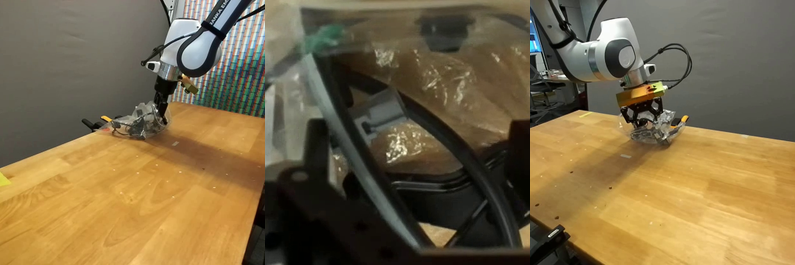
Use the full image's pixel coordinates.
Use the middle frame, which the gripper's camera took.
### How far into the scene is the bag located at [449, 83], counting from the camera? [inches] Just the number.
8.8

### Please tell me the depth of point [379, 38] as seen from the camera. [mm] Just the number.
206

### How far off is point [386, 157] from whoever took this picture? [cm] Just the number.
24.6

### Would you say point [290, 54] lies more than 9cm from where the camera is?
yep

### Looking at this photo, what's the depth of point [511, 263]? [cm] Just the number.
9.8

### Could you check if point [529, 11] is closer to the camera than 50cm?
yep

